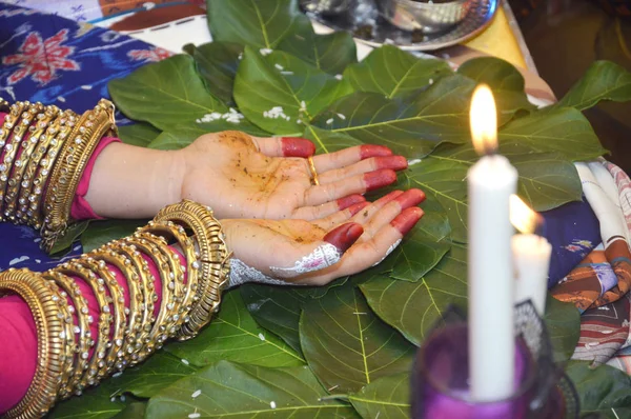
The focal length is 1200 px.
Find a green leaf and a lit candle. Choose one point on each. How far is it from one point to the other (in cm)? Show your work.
Green leaf: pixel (453, 171), depth ≈ 96.4 cm
Lit candle: pixel (489, 259), depth ≈ 55.3 cm
Gap in the image plane ≈ 6.2 cm
Depth gap = 96.4 - 55.3 = 41.1 cm
Distance = √(gap in the image plane² + depth gap²) = √(6.2² + 41.1²) = 41.6 cm
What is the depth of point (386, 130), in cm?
100.5
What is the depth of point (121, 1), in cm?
118.4
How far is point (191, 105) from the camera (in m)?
1.05
